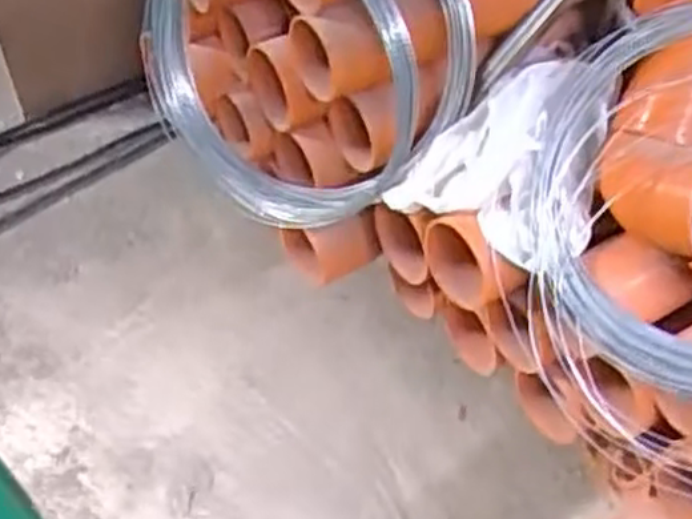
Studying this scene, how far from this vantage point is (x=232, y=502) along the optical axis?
54.33 inches

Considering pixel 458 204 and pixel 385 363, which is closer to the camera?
pixel 458 204

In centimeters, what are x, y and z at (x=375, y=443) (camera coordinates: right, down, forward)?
(4.7, 28.7, 145.5)

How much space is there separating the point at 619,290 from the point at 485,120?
0.247 meters

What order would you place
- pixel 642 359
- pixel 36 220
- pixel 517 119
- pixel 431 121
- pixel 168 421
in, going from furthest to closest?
pixel 36 220
pixel 168 421
pixel 431 121
pixel 517 119
pixel 642 359

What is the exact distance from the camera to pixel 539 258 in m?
1.014

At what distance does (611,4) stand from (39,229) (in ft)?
3.408

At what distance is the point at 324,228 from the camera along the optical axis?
1.219 metres

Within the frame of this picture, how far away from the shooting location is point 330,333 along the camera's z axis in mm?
1556

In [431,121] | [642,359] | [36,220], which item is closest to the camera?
[642,359]

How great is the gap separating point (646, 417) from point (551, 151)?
311mm

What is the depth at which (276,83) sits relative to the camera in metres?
1.233

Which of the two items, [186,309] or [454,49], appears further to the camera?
[186,309]

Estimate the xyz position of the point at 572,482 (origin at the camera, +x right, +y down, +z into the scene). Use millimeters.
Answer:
(344, 338, 1399)

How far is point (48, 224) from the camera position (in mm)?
1676

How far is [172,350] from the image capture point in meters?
1.532

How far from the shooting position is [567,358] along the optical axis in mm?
1066

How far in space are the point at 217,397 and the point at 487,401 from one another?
0.436 m

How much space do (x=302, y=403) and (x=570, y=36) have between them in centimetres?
68.5

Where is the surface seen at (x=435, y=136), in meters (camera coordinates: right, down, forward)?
(0.109, -0.150, 1.136)

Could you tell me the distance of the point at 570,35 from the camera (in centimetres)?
123.6

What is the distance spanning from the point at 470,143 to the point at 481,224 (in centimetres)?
9.9

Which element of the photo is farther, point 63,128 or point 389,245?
point 63,128
